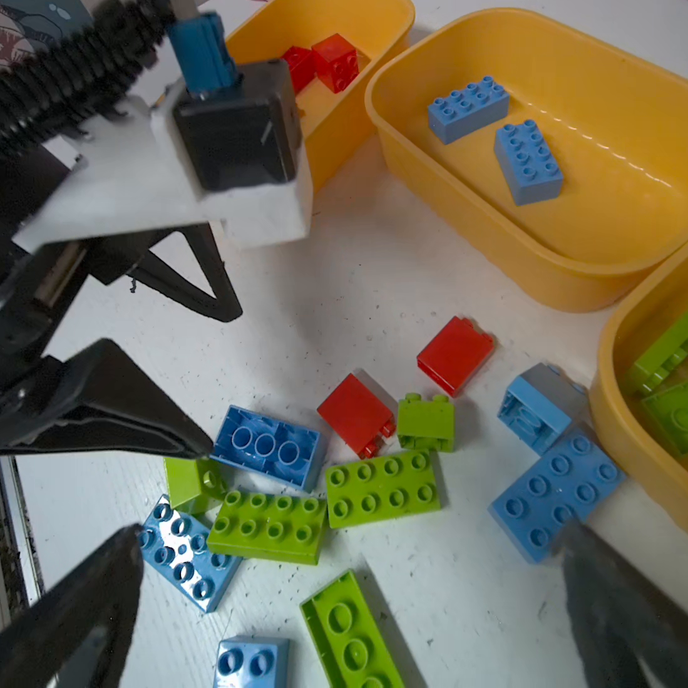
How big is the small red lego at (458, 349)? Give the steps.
Physical span ≈ 4.2 cm
Opposite edges: (432, 379), (477, 330)
Span in pixels = √((477 - 432)² + (379 - 330)²) = 67 px
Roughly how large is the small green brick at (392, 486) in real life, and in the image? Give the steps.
Physical span ≈ 6.3 cm
Opposite edges: (327, 500), (434, 478)
Span in pixels = √((434 - 327)² + (500 - 478)²) = 109 px
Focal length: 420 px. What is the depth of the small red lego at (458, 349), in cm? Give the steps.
Depth = focal length × physical span / span in pixels = 420 × 4.2 / 67 = 26.3 cm
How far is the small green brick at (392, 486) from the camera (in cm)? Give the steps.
Depth = focal length × physical span / span in pixels = 420 × 6.3 / 109 = 24.3 cm
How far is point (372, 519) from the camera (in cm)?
23.6
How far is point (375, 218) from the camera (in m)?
0.354
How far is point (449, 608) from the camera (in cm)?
21.9
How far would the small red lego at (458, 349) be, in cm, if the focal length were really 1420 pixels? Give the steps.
Depth = focal length × physical span / span in pixels = 1420 × 4.2 / 67 = 89.0 cm
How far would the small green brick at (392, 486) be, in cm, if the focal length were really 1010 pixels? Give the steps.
Depth = focal length × physical span / span in pixels = 1010 × 6.3 / 109 = 58.4 cm
